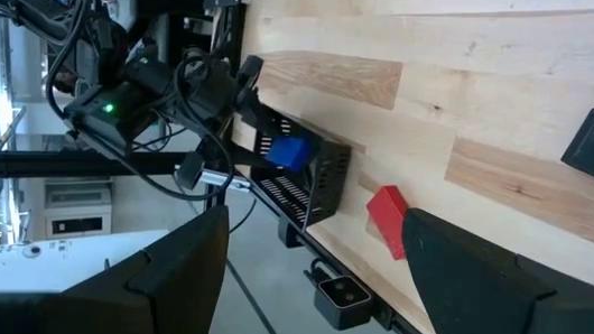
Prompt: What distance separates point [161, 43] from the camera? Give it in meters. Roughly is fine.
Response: approximately 1.01 meters

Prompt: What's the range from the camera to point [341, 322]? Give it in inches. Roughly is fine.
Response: approximately 14 inches

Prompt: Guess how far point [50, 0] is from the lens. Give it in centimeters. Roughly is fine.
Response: approximately 40 centimeters

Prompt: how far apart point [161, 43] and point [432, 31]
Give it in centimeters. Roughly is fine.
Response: approximately 89 centimeters

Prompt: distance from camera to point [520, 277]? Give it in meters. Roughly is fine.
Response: approximately 0.07 meters

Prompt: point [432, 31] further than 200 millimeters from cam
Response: yes

